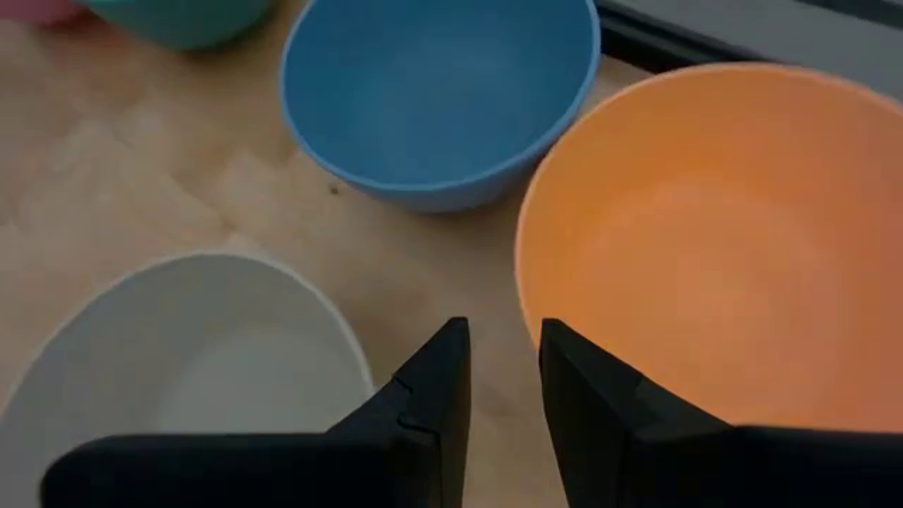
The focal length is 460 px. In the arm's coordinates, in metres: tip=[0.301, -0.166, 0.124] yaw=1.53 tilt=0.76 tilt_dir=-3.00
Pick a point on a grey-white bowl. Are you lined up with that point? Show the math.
Grey-white bowl: at (182, 352)
Going straight down, the gripper lands at: (518, 388)
Error right in the picture ≈ -0.166 m
Error up in the picture ≈ 0.017 m
Picture right, in the arm's axes = (cos(yaw), sin(yaw)) = (cos(1.53), sin(1.53)) = (0.041, 0.999)
Picture up, in the arm's axes = (-sin(yaw), cos(yaw)) = (-0.999, 0.041)
Move = error right × picture right + error up × picture up = -0.166 × (0.041, 0.999) + 0.017 × (-0.999, 0.041) = (-0.024, -0.165) m
Target = tip + move = (0.301, -0.166) + (-0.024, -0.165) = (0.277, -0.331) m
Length of the move = √((-0.024)² + (-0.165)²) = 0.167 m
Lined up (within 0.02 m)? 0.167 ≥ 0.02, so no
